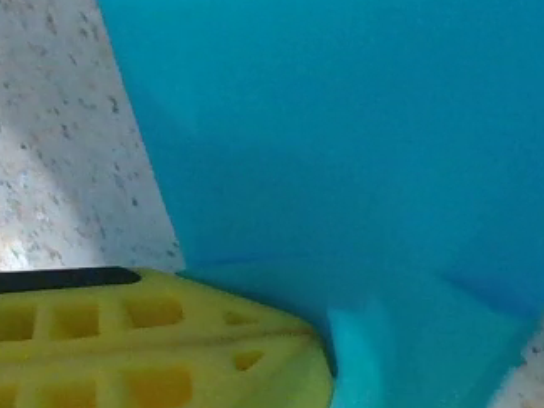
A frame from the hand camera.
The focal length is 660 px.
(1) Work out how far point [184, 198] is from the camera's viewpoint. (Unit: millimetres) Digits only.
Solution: 132
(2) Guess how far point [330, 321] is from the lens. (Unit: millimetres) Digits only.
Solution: 112
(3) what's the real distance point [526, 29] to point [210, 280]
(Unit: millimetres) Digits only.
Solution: 81
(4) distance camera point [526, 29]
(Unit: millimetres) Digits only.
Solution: 73
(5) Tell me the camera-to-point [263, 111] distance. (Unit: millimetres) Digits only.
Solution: 109
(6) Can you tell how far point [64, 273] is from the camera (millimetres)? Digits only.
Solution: 125
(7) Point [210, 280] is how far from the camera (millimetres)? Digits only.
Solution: 133
